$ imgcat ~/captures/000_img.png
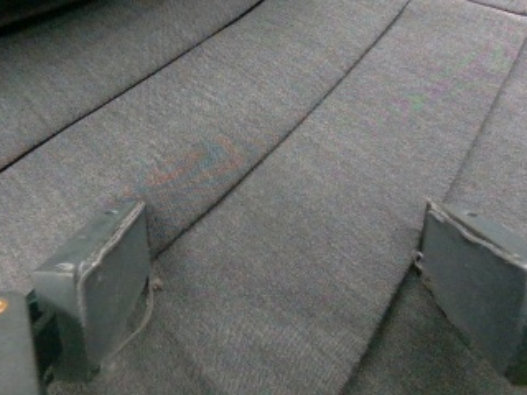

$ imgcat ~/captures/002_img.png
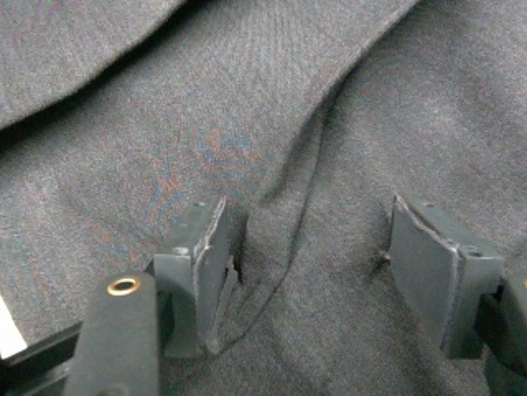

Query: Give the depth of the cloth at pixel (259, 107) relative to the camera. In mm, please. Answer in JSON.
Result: {"estimate_mm": 118}
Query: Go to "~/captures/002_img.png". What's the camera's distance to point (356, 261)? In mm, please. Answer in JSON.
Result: {"estimate_mm": 103}
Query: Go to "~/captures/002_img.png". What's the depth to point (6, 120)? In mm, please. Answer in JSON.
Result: {"estimate_mm": 126}
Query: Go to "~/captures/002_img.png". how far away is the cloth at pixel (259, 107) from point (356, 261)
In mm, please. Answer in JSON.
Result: {"estimate_mm": 58}
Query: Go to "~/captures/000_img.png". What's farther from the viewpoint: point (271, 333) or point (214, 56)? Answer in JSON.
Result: {"estimate": "point (214, 56)"}
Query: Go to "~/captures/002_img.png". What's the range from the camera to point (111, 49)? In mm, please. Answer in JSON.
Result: {"estimate_mm": 136}
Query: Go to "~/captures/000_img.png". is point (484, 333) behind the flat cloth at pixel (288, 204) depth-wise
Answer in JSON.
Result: {"estimate": false}
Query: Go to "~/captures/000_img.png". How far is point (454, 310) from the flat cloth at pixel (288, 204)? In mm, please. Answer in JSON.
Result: {"estimate_mm": 45}
